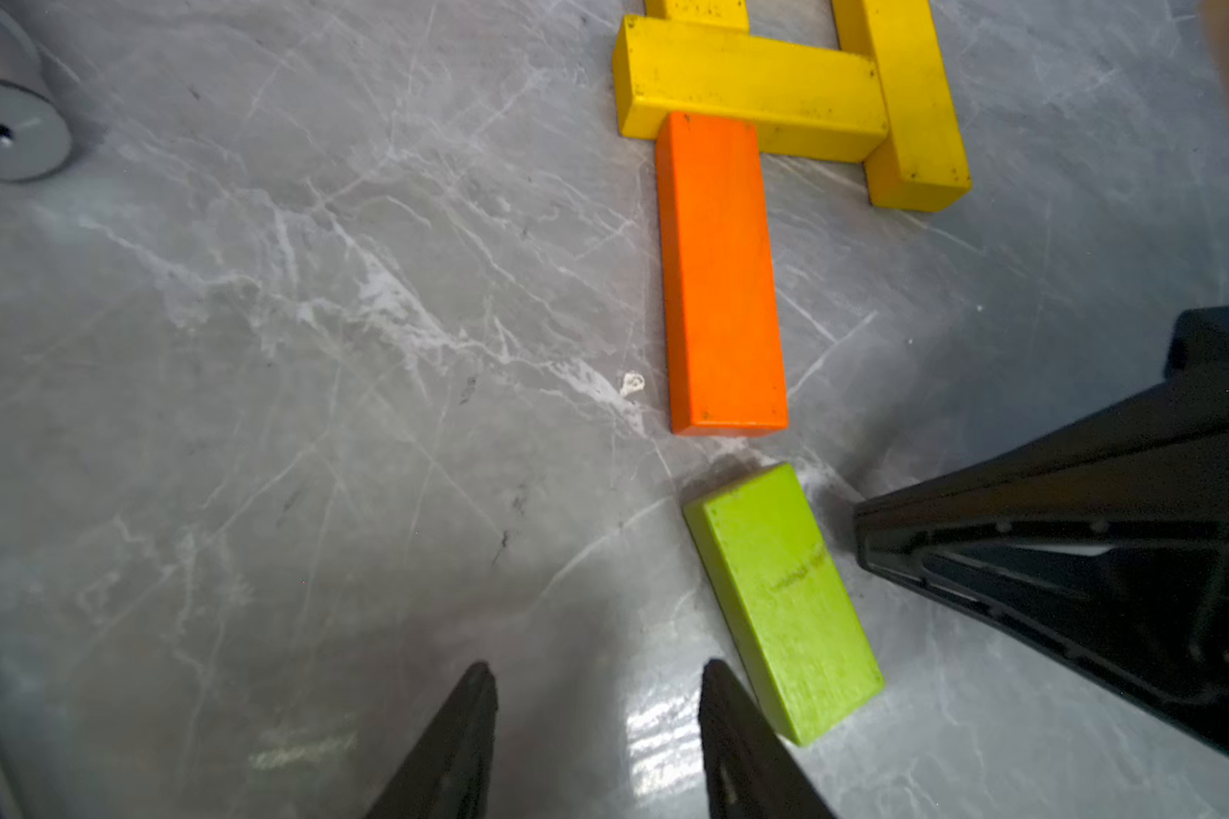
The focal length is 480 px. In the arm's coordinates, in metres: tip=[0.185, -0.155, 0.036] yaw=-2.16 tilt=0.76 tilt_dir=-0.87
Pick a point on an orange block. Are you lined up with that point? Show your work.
Orange block: at (727, 385)
Going straight down, the gripper lands at: (576, 658)
Offset right in the picture ≈ 0.037 m
Offset up in the picture ≈ 0.064 m
Picture right, in the arm's axes = (cos(yaw), sin(yaw)) = (cos(-2.16), sin(-2.16)) = (-0.556, -0.831)
Picture up, in the arm's axes = (-sin(yaw), cos(yaw)) = (0.831, -0.556)
Move = offset right · picture right + offset up · picture up = 0.037 · (-0.556, -0.831) + 0.064 · (0.831, -0.556) = (0.033, -0.066) m
New position = tip + move = (0.185, -0.155) + (0.033, -0.066) = (0.218, -0.221) m
Length of the move = √(0.033² + (-0.066)²) = 0.074 m
Lined up (within 0.02 m)? 0.074 ≥ 0.02, so no
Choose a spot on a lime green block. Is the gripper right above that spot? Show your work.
Lime green block: at (813, 671)
Going straight down, the gripper lands at: (576, 658)
Offset right in the picture ≈ 0.056 m
Offset up in the picture ≈ -0.003 m
Picture right, in the arm's axes = (cos(yaw), sin(yaw)) = (cos(-2.16), sin(-2.16)) = (-0.556, -0.831)
Picture up, in the arm's axes = (-sin(yaw), cos(yaw)) = (0.831, -0.556)
Move = offset right · picture right + offset up · picture up = 0.056 · (-0.556, -0.831) + (-0.003) · (0.831, -0.556) = (-0.034, -0.045) m
New position = tip + move = (0.185, -0.155) + (-0.034, -0.045) = (0.151, -0.200) m
Length of the move = √((-0.034)² + (-0.045)²) = 0.056 m
Lined up (within 0.02 m)? 0.056 ≥ 0.02, so no
